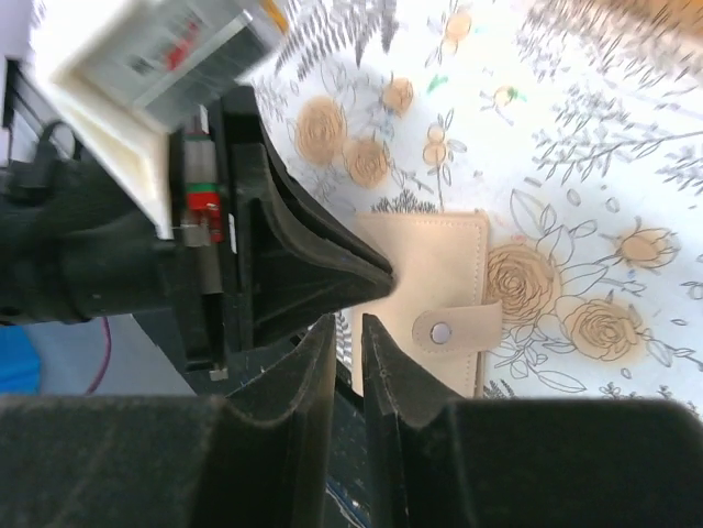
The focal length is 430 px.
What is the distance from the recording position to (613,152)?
177 millimetres

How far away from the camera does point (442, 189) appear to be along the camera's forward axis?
224 millimetres

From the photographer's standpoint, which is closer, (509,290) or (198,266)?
(198,266)

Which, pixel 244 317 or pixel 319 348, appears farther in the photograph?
pixel 244 317

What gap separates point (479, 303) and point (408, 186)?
7.3 cm

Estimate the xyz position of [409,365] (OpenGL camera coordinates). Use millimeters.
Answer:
(13, -22, -98)

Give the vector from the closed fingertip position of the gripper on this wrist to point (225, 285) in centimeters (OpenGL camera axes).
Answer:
(-4.4, 1.4, -0.5)

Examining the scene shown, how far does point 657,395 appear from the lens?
17.7cm

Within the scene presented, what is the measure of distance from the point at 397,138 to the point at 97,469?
0.23m

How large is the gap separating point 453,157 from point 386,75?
62 mm

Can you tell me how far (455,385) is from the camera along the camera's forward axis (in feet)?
0.72

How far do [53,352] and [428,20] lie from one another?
635 millimetres

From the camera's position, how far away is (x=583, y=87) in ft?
0.59

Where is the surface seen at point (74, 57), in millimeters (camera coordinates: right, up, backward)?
(-53, 40, -81)

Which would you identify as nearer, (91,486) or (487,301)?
(91,486)

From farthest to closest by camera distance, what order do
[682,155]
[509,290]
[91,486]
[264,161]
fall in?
[509,290]
[682,155]
[264,161]
[91,486]

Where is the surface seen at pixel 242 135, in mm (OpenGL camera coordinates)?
(-38, 46, -149)

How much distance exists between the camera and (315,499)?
0.269ft

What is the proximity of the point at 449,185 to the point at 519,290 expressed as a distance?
0.06 meters

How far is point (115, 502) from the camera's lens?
29 mm

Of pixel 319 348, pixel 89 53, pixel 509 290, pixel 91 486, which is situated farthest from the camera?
pixel 509 290

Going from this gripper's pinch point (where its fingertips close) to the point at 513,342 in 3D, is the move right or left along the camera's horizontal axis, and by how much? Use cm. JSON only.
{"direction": "right", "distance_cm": 8.1}

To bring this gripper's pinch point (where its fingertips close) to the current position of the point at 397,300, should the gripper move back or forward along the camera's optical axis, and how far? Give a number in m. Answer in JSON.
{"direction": "forward", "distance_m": 0.082}

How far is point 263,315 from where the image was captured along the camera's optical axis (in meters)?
0.18

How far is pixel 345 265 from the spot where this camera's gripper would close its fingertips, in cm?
4.5

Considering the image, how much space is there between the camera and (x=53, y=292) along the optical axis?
0.462 ft

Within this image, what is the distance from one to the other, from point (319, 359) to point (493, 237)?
138 millimetres
